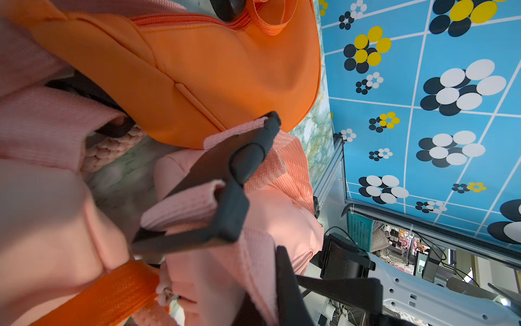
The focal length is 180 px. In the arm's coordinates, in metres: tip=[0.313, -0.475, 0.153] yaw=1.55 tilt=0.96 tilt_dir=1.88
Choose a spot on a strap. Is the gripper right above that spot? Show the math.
Strap: at (120, 284)
Going straight down, the gripper lands at: (156, 193)
Offset right in the picture ≈ -0.047 m
Offset up in the picture ≈ -0.020 m
Picture right, in the arm's axes = (cos(yaw), sin(yaw)) = (cos(1.55), sin(1.55)) = (0.021, 1.000)
Picture up, in the arm's axes = (-sin(yaw), cos(yaw)) = (-1.000, 0.021)
Move = offset right × picture right + offset up × picture up = -0.047 × (0.021, 1.000) + (-0.020) × (-1.000, 0.021) = (0.019, -0.047) m
New position = tip + move = (0.313, -0.475) + (0.019, -0.047) = (0.332, -0.522) m
Distance to move = √(0.019² + (-0.047)²) = 0.051 m
Lined up (within 0.02 m)? 0.051 ≥ 0.02, so no
